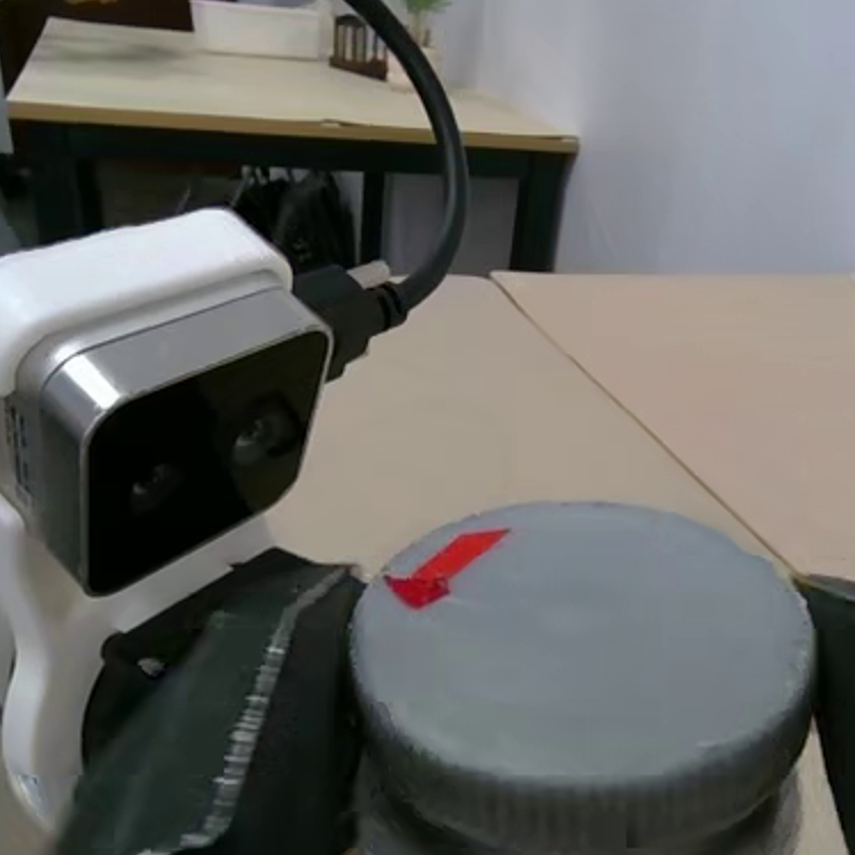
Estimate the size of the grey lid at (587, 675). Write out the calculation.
Actual size ≈ 4.2 cm
Opposite edges: (355, 675), (808, 675)
Size in the image = 808 - 355 = 453 px
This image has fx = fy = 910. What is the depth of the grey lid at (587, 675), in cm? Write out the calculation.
Depth = focal length · actual size / size in the image = 910 · 4.2 / 453 = 8.4 cm
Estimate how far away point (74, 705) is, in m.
0.141
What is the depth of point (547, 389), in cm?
52.7
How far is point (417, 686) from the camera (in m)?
0.081
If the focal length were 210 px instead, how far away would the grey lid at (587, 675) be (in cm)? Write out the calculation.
Depth = focal length · actual size / size in the image = 210 · 4.2 / 453 = 1.9 cm
